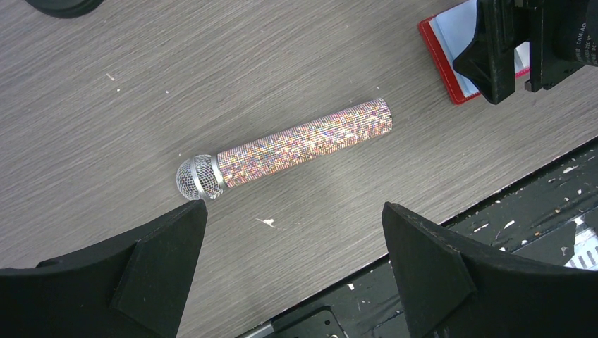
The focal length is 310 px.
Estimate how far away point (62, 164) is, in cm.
34.8
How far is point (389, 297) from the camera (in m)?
0.352
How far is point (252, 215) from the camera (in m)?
0.350
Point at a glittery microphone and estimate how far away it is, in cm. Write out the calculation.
Pixel: (208, 174)
Edge pixels: (178, 185), (391, 118)
Span in the image = sqrt((391 - 178)**2 + (185 - 118)**2) = 223 px
Actual span ~ 22.6 cm
Distance from the camera = focal length * actual span / span in the image = 310 * 22.6 / 223 = 31.4 cm
